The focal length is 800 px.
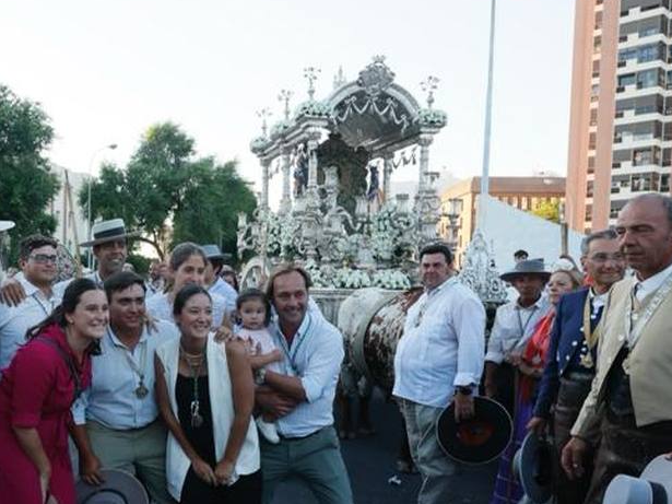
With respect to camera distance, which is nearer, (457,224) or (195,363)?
(195,363)

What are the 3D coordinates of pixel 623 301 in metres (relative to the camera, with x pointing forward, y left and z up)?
(3.36, -1.09, -0.20)

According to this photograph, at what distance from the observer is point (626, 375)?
3182 mm

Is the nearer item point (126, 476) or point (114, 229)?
point (126, 476)

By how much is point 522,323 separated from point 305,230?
1110 centimetres

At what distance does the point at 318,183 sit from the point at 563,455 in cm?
1490

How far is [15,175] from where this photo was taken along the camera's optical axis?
25689 millimetres

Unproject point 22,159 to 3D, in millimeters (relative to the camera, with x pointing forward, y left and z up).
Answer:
(26195, 10719, 3237)

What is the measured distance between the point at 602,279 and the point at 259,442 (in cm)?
217

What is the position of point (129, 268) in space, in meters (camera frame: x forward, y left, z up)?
(4.36, 1.16, -0.09)

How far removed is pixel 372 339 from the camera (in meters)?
7.82

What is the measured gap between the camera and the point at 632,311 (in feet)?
10.7

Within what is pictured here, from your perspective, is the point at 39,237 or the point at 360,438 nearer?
the point at 39,237

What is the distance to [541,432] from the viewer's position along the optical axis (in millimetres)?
4356

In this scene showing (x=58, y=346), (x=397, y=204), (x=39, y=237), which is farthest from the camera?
(x=397, y=204)

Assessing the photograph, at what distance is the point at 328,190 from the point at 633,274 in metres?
13.9

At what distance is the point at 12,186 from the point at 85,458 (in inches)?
959

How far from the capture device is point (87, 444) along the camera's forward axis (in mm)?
3478

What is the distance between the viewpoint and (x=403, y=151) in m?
17.8

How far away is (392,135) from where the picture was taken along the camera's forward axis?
17.9m

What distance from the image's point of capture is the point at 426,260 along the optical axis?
5437 millimetres

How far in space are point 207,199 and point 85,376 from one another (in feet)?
109

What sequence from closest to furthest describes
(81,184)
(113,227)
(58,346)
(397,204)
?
(58,346) → (113,227) → (397,204) → (81,184)
